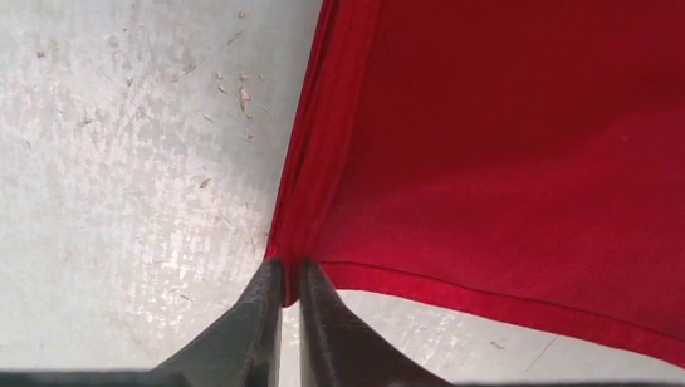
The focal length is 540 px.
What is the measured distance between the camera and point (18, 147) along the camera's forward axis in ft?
0.465

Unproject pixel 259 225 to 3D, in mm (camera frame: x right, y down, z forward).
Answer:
(-26, 10, 163)

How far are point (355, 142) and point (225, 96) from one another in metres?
0.036

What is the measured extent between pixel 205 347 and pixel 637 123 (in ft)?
0.417

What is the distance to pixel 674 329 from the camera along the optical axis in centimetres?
19.9

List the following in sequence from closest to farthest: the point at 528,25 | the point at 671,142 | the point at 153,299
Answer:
the point at 528,25 < the point at 671,142 < the point at 153,299

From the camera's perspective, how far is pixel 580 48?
0.138 meters

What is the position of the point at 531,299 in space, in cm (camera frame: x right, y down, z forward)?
(6.3, 3.6, 18.7)

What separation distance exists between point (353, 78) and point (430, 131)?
0.026 m

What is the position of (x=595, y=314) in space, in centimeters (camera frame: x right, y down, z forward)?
(8.7, 4.2, 19.3)

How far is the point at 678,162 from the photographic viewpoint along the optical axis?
16.0 cm

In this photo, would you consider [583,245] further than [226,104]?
Yes

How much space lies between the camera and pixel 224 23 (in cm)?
12.9

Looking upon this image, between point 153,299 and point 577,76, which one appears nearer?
point 577,76

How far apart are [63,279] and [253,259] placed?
0.063 m

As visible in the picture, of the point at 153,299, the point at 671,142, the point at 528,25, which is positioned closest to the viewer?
the point at 528,25

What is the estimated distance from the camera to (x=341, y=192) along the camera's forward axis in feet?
0.512

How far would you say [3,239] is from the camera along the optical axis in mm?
159

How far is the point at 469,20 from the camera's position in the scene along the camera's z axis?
13.2 cm

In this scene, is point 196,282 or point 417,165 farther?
point 196,282

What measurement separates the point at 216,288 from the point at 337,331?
0.301 feet

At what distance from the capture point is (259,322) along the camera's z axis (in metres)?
0.098

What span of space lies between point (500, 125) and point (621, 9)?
37 millimetres
